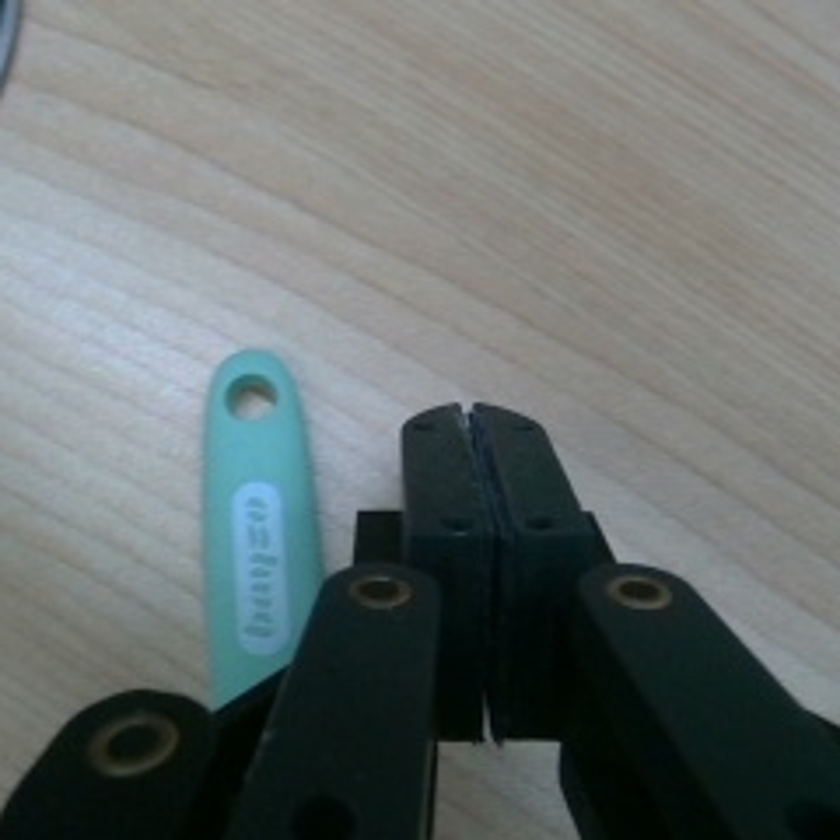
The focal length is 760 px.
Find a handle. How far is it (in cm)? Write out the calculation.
Location: (260, 526)
Opposite edges: (204, 528), (316, 528)
Size in the image = 316 - 204 = 112 px
True size ≈ 1.7 cm
Distance from the camera = focal length * true size / size in the image = 760 * 1.7 / 112 = 11.5 cm
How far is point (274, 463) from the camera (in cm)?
11.9
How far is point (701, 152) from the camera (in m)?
0.147
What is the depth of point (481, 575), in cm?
7.8
